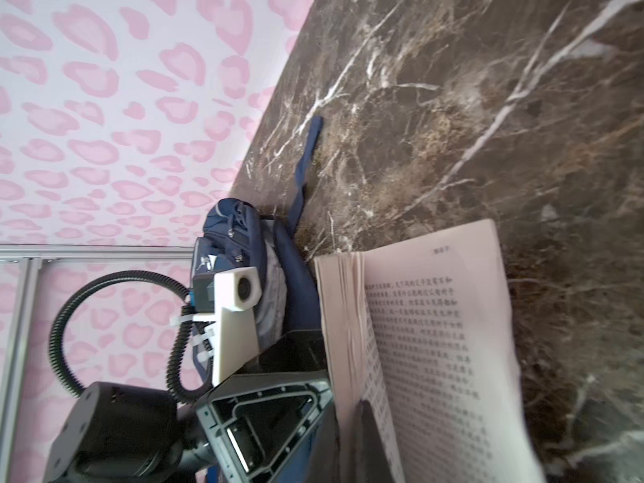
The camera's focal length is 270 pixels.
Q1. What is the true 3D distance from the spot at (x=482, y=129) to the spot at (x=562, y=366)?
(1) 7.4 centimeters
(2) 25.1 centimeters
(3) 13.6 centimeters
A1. (3) 13.6 centimeters

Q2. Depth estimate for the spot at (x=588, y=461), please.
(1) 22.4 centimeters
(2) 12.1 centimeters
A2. (2) 12.1 centimeters

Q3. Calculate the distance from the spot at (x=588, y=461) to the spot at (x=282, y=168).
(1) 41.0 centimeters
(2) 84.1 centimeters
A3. (1) 41.0 centimeters

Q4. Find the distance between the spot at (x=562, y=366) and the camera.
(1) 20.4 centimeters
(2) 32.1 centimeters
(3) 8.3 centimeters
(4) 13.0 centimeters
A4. (4) 13.0 centimeters

